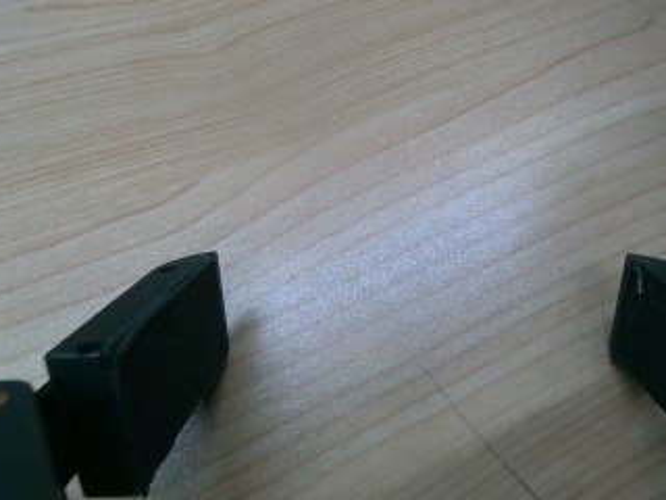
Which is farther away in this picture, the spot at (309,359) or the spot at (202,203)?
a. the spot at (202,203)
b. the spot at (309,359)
a. the spot at (202,203)
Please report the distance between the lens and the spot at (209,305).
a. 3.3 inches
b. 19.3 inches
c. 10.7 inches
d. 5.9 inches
a. 3.3 inches
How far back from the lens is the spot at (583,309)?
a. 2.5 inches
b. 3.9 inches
b. 3.9 inches
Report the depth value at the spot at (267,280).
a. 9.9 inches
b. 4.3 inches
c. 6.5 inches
b. 4.3 inches
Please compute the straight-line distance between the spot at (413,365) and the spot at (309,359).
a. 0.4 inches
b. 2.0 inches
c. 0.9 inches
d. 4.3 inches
c. 0.9 inches
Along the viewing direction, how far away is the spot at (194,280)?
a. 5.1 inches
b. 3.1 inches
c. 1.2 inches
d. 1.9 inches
b. 3.1 inches
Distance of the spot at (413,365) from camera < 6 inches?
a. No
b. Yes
b. Yes
